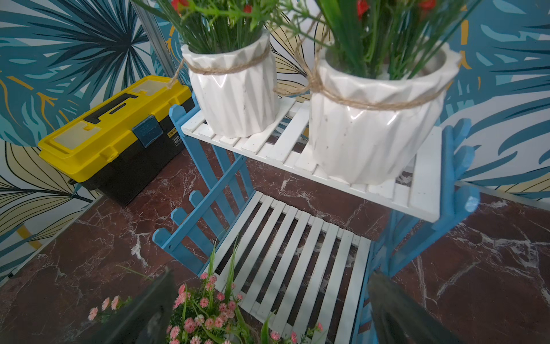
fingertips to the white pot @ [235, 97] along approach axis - 127mm
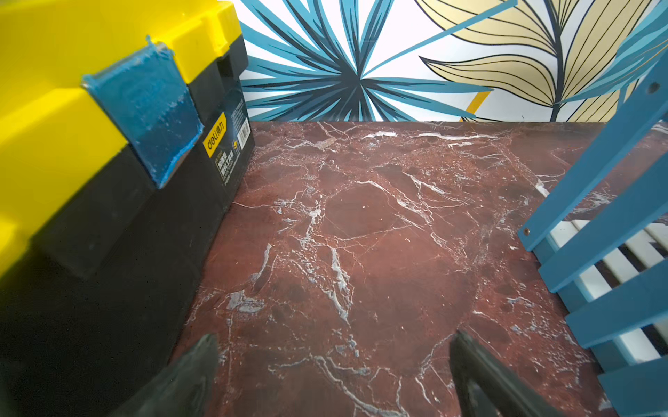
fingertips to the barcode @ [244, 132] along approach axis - 243mm
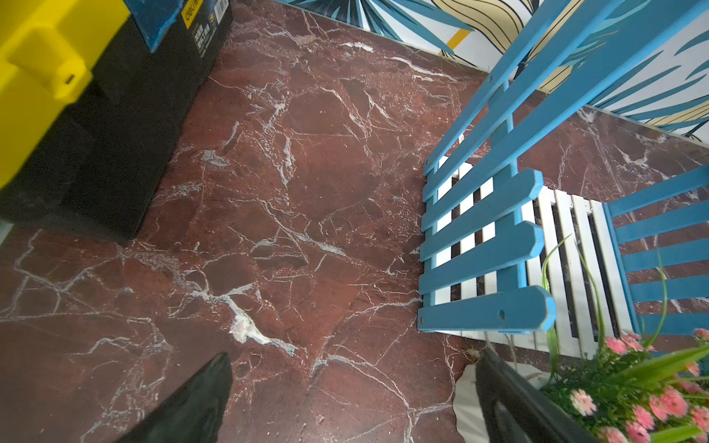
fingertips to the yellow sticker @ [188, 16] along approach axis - 260mm
